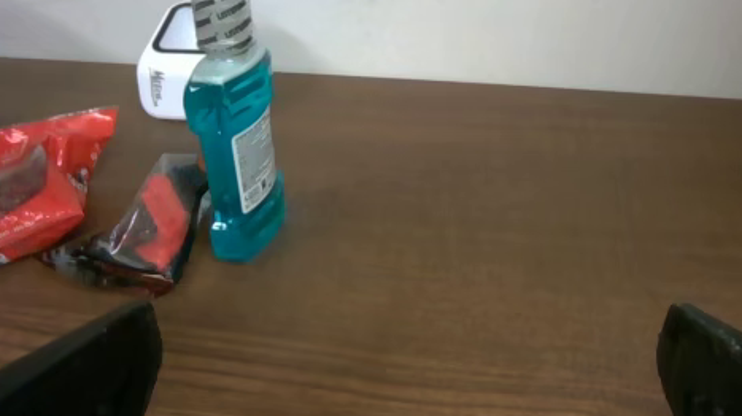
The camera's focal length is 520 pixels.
1. How far does the TCP still need to travel forward to reach the level of the red candy bag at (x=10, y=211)?
[1] 202 mm [2] 302 mm [3] 452 mm
[1] 202 mm
2. gripper to the red candy bag: go left or go right?
[1] right [2] left
[2] left
3. gripper axis vs the bottle: inside 43 mm?
[1] No [2] Yes
[1] No
